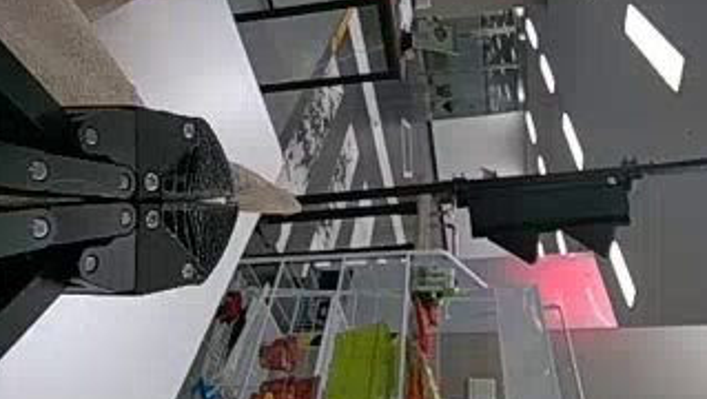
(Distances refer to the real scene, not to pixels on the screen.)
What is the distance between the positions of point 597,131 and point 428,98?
537.2cm

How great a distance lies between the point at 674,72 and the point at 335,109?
9.061 feet

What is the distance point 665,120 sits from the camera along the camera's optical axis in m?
3.66

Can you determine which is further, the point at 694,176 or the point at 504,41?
the point at 504,41

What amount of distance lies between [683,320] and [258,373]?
3.35 meters

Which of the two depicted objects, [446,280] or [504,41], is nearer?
[446,280]

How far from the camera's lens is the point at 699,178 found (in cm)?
310.4

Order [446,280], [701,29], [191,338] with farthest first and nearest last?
[701,29], [446,280], [191,338]

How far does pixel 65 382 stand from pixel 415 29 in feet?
6.94

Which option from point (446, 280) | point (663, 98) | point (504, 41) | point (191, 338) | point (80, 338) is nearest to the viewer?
point (80, 338)

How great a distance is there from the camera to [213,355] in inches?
78.58

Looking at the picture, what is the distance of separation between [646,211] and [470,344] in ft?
9.01

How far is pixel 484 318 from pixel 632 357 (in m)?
0.71

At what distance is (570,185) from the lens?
210.9 centimetres

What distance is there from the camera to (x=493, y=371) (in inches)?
89.50

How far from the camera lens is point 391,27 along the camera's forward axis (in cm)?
187.2

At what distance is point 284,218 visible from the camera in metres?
2.76

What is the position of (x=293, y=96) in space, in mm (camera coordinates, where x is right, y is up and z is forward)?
(-415, 731, 3459)

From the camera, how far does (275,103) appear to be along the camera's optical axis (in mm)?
3127

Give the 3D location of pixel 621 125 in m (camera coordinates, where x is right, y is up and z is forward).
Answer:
(2.794, 0.775, 4.757)

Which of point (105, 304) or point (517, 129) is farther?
point (517, 129)

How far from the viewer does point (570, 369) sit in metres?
2.05

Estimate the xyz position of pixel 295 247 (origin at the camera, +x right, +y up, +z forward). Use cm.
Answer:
(-37.2, -31.4, 323.1)
